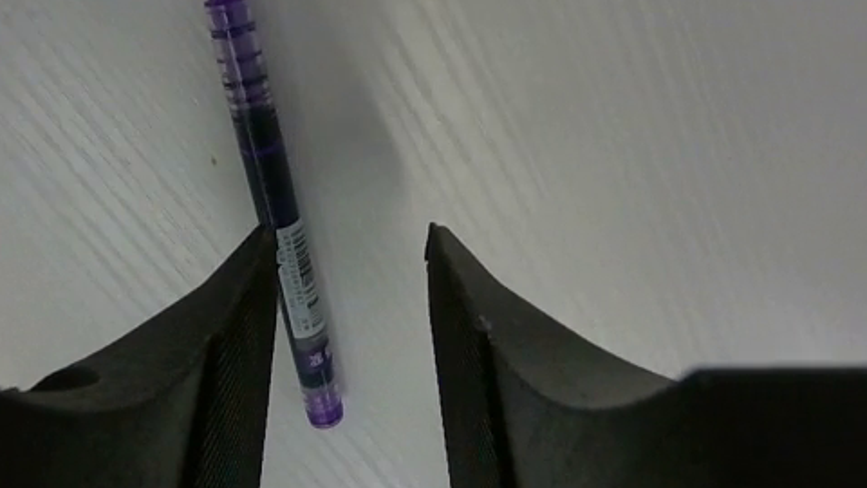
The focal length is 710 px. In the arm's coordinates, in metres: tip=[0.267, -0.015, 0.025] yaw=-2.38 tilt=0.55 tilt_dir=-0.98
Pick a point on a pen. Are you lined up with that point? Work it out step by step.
Pen: at (232, 24)
Spot straight below the gripper: (341, 204)
Error right in the picture ~ -0.022 m
Error up in the picture ~ 0.045 m
Picture right, in the arm's axes = (cos(yaw), sin(yaw)) = (cos(-2.38), sin(-2.38)) = (-0.724, -0.690)
Picture up, in the arm's axes = (-sin(yaw), cos(yaw)) = (0.690, -0.724)
Move = error right * picture right + error up * picture up = -0.022 * (-0.724, -0.690) + 0.045 * (0.690, -0.724) = (0.047, -0.017) m
Target = tip + move = (0.267, -0.015) + (0.047, -0.017) = (0.314, -0.032) m
Distance to move = sqrt(0.047**2 + (-0.017)**2) = 0.050 m
Lined up (within 0.02 m)? 0.050 >= 0.02, so no
